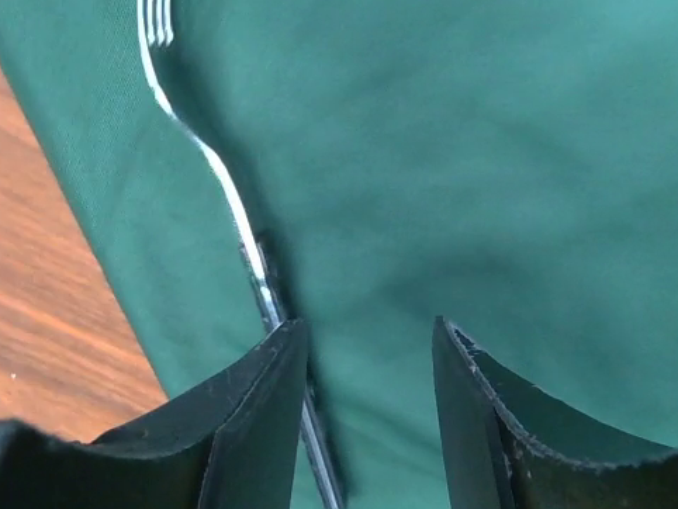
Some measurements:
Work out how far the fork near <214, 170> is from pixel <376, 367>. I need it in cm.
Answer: 8.5 cm
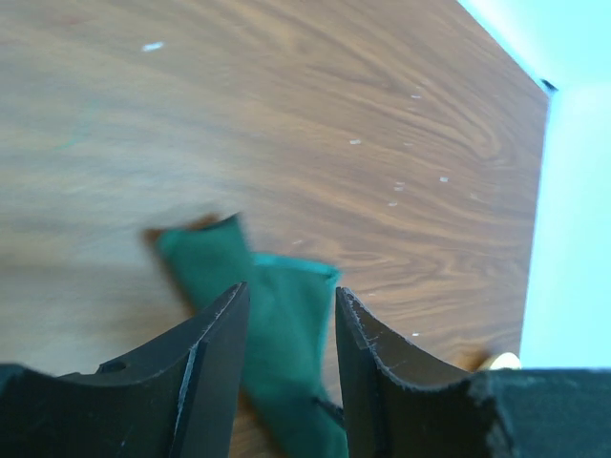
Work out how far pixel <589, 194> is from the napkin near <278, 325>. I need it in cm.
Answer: 68.7 cm
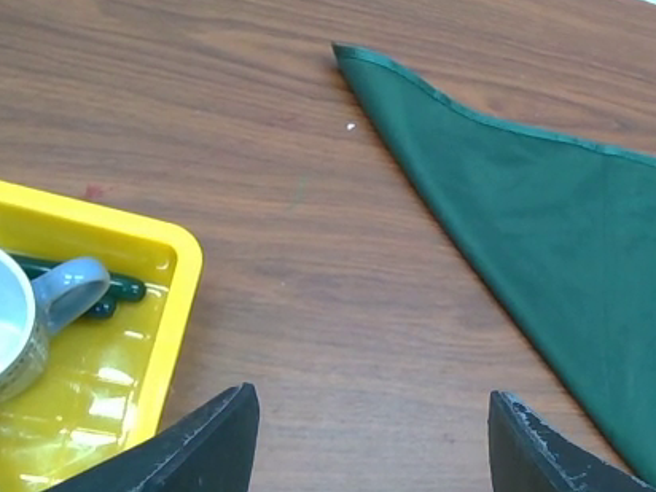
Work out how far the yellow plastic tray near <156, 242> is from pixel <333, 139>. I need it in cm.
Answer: 16.5 cm
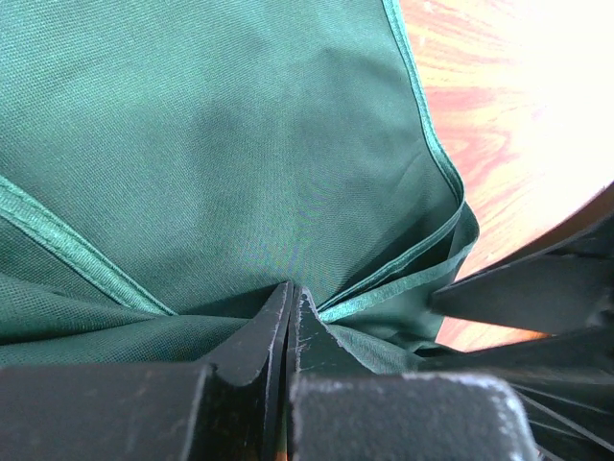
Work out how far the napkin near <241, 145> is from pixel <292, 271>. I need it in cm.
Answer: 5.3 cm
